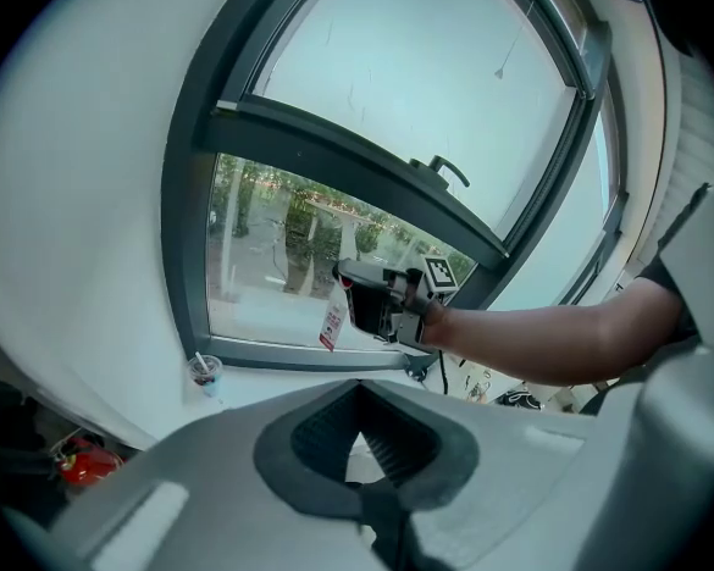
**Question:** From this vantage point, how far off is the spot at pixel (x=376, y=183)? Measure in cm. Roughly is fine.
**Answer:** Estimated at 33 cm.

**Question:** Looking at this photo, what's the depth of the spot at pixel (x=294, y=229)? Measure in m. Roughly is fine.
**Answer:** 0.44 m or so.

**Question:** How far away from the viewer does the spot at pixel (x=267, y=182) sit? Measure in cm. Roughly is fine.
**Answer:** Maybe 36 cm.

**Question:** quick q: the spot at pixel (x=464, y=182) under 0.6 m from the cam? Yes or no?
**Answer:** Yes.

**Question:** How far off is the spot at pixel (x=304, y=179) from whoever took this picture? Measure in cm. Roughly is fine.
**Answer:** About 38 cm.

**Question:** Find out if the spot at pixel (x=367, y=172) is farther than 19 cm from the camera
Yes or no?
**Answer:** Yes.

